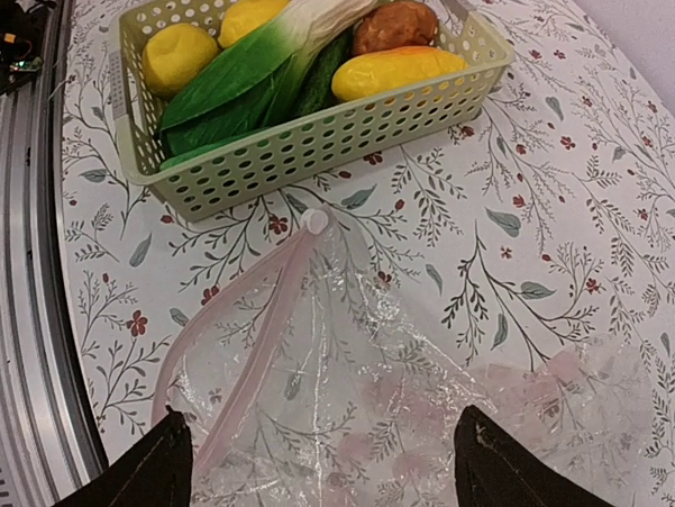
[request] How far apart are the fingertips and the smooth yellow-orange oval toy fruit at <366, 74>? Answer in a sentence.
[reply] Measured from the fingertips, the smooth yellow-orange oval toy fruit at <366, 74> is 24.9 centimetres away.
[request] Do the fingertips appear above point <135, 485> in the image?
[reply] Yes.
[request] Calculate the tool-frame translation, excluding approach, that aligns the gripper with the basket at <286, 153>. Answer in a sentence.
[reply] In the wrist camera view, aligning the jaws with the basket takes a move of 2.1 centimetres left and 3.0 centimetres up.
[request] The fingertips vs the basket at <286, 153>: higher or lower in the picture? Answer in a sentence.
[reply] The fingertips are lower in the picture.
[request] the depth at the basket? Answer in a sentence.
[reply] From where the picture was taken, the basket is about 25.0 centimetres away.
